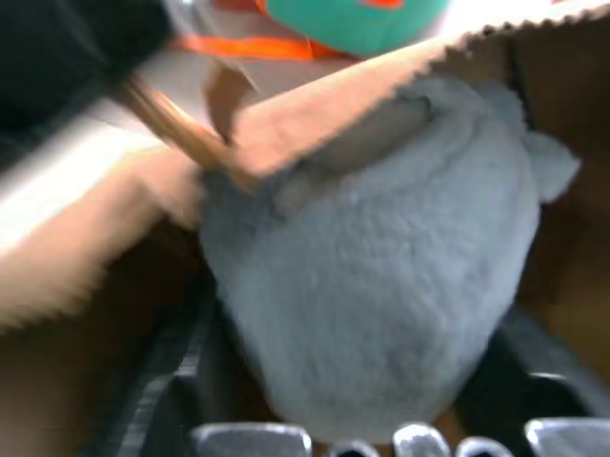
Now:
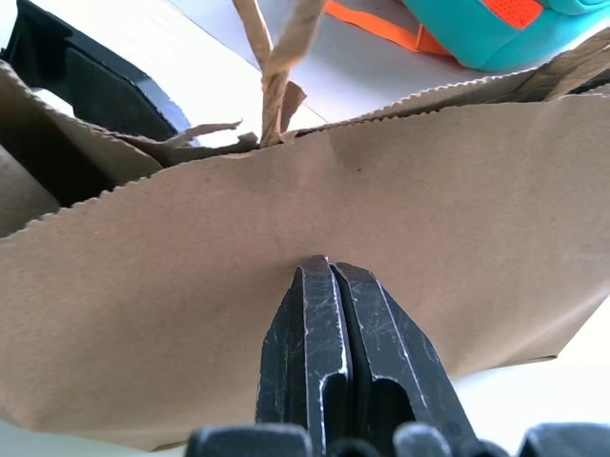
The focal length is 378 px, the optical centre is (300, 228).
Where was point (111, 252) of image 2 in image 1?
out of view
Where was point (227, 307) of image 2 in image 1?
out of view
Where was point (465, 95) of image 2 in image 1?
moved
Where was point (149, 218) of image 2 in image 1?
out of view
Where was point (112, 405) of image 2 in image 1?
out of view
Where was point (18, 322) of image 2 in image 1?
out of view
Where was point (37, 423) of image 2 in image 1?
out of view
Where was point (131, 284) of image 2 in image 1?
out of view
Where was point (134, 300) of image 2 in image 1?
out of view
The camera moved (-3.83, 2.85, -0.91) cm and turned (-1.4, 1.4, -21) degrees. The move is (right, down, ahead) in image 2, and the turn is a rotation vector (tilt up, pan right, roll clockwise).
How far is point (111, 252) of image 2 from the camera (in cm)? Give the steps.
Same point in image 1: out of view, so can't triangulate
Depth by eye ≈ 8.4 cm
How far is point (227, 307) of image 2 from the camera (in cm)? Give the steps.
Same point in image 1: out of view, so can't triangulate
Depth by eye ≈ 10.2 cm
